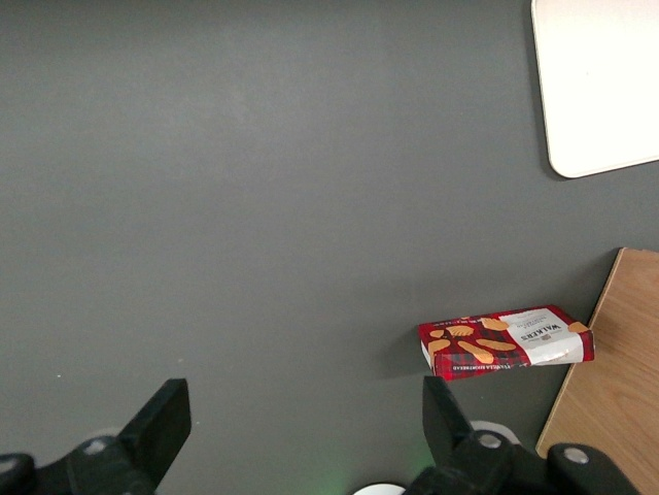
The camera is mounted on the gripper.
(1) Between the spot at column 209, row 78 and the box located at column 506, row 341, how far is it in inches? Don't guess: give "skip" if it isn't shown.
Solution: 21.5
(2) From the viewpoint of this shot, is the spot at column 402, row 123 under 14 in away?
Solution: No.
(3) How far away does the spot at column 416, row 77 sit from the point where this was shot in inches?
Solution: 21.6
